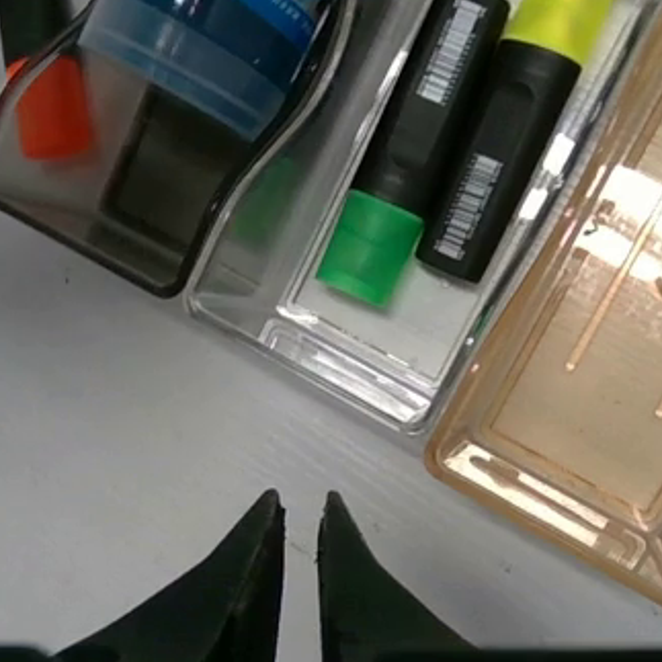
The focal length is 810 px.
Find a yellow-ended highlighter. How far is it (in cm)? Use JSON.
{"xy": [550, 37], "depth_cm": 23.9}
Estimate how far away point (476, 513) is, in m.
0.278
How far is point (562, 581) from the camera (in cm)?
27.2
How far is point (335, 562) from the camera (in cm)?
11.1
